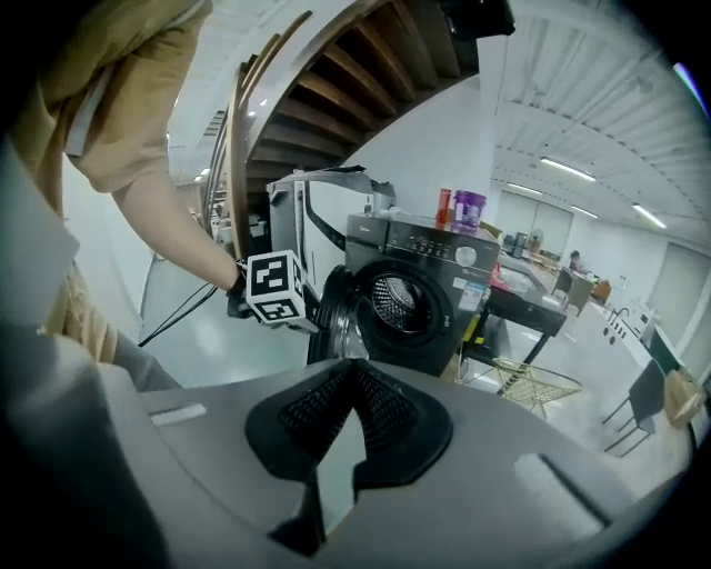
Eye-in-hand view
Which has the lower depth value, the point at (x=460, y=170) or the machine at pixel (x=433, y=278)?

The machine at pixel (x=433, y=278)

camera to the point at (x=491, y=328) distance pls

Approximately 47 in

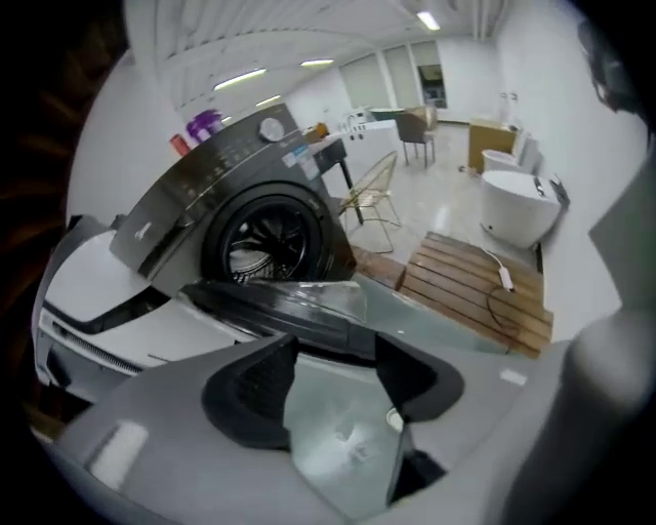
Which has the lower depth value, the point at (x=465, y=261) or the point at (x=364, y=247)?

The point at (x=465, y=261)

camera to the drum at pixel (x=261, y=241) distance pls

Approximately 34 in

